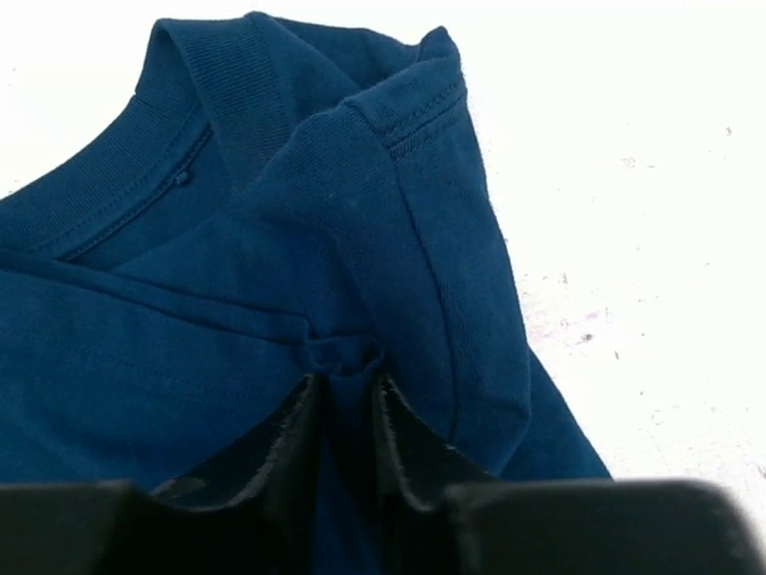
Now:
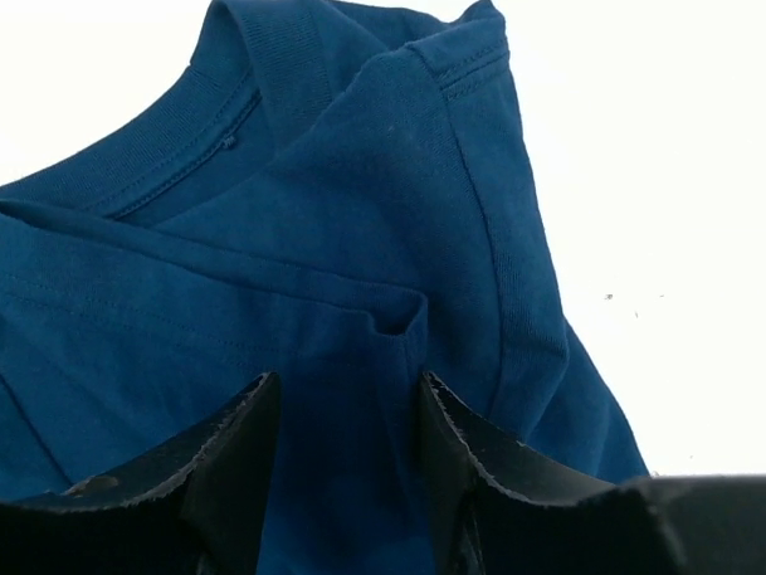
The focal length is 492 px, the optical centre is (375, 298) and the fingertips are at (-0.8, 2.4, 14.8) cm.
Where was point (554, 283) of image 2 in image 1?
[521, 340]
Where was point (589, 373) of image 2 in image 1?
[563, 425]
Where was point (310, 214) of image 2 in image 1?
[268, 261]
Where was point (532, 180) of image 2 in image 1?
[498, 230]
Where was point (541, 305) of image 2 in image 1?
[498, 366]
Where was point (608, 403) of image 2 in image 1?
[586, 456]
